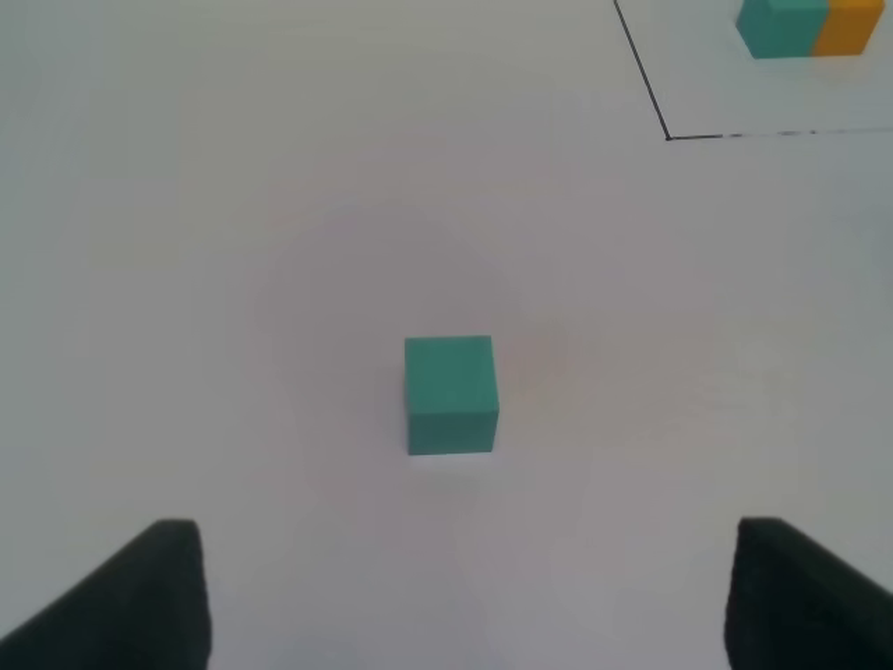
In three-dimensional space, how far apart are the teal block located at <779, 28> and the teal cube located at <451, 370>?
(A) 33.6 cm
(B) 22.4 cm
A
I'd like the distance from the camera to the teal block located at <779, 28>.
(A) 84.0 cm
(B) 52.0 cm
B
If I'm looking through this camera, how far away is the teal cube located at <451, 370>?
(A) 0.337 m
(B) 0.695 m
A
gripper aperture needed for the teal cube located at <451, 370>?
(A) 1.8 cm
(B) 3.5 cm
B
